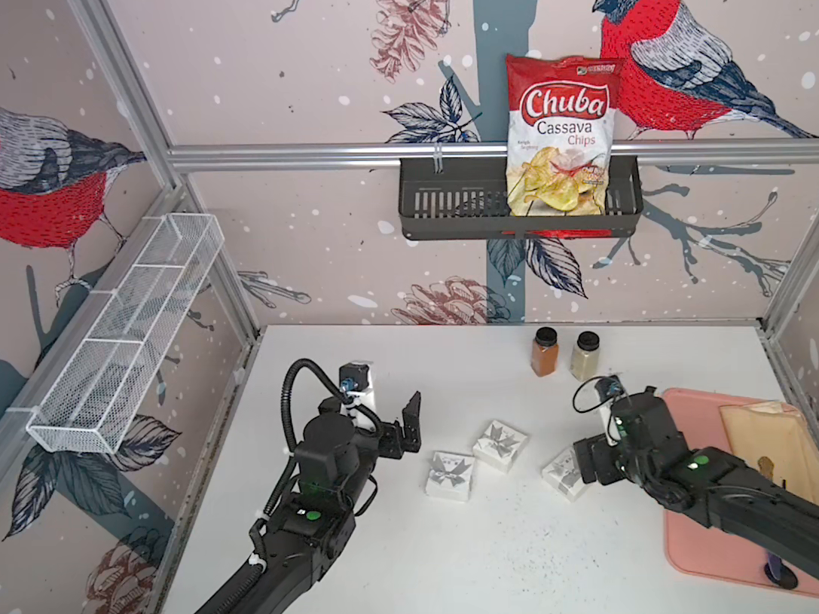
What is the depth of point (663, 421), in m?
0.655
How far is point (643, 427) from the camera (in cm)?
65.2
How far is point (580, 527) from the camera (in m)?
0.927
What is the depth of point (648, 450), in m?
0.664
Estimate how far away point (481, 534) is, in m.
0.919
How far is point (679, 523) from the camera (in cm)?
91.8
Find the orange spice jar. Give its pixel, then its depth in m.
(544, 349), 1.078 m
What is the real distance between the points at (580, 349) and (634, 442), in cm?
42.4
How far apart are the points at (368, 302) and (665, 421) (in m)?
0.771
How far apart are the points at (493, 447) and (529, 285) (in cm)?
39.7
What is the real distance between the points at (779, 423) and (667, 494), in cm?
55.6
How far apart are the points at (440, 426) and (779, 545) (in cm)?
62.3
